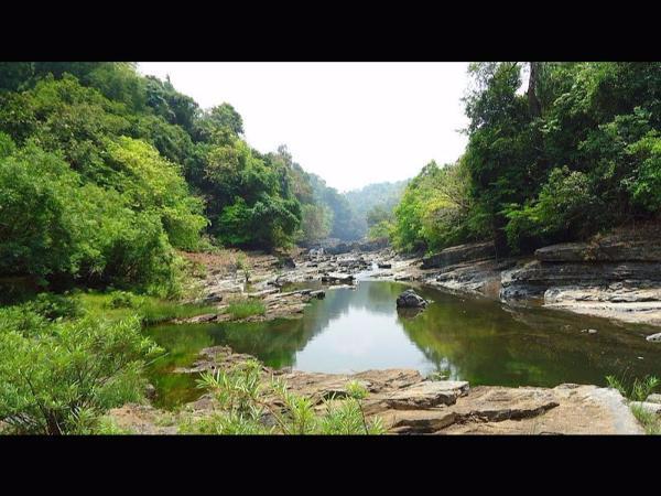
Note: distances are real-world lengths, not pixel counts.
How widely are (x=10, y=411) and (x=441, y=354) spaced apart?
33.5 feet

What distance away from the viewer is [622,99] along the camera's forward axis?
1808 centimetres

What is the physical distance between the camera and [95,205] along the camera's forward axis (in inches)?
617

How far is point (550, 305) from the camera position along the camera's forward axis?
1664cm

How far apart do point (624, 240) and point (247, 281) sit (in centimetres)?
2279

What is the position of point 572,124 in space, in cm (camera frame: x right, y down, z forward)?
(1279, -656, 2075)

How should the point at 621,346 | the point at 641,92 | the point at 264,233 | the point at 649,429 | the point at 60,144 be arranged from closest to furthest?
the point at 649,429, the point at 621,346, the point at 641,92, the point at 60,144, the point at 264,233

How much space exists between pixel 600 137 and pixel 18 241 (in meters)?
22.9

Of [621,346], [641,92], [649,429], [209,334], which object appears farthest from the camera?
[641,92]

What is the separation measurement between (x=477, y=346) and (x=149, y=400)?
919 centimetres

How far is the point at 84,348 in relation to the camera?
16.0 ft

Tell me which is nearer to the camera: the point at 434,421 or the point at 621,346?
the point at 434,421

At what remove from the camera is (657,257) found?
15953 millimetres

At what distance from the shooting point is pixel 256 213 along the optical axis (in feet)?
143

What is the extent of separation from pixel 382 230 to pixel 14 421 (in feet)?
220

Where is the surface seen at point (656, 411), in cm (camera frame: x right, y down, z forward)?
(447, 225, 539)

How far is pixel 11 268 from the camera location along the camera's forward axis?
11.9 metres

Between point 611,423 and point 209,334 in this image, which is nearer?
point 611,423

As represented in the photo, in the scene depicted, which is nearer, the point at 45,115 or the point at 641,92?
the point at 641,92

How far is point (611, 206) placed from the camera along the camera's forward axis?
18.1 metres

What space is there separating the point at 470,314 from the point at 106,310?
46.4ft

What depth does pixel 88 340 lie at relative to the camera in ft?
16.1

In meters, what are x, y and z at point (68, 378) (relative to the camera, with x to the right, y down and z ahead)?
(-3.07, 1.53, 4.60)
